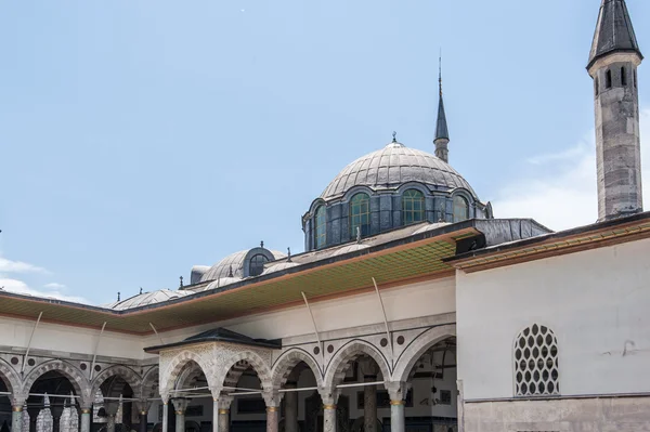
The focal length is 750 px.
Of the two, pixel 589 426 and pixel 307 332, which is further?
pixel 307 332

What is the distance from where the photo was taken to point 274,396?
13977mm

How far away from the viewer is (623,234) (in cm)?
833

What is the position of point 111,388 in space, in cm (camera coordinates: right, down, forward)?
(-508, 409, 1781)

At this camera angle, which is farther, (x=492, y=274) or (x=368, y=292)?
(x=368, y=292)

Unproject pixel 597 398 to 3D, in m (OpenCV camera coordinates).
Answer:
(3.01, 2.02, 8.28)

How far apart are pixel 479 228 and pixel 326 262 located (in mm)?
2642

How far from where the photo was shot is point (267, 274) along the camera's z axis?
496 inches

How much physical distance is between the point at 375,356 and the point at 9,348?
24.4 feet

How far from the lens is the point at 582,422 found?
27.5 ft

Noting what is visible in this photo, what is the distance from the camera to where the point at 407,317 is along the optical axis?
12125 mm

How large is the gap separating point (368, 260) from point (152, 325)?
688 centimetres

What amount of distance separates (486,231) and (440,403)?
720 cm

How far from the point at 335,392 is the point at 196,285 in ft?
35.1

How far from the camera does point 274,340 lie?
14.4 meters

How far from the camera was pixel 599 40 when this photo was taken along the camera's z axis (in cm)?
1076

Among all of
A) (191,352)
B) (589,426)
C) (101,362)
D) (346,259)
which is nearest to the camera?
(589,426)

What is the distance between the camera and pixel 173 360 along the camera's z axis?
13984 millimetres

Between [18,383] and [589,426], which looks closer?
[589,426]

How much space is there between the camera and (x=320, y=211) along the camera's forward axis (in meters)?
18.6

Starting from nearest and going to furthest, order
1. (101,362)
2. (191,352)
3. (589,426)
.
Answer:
1. (589,426)
2. (191,352)
3. (101,362)

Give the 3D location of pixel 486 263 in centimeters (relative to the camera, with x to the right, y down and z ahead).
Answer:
(211, 62, 978)

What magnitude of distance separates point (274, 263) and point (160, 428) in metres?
5.19
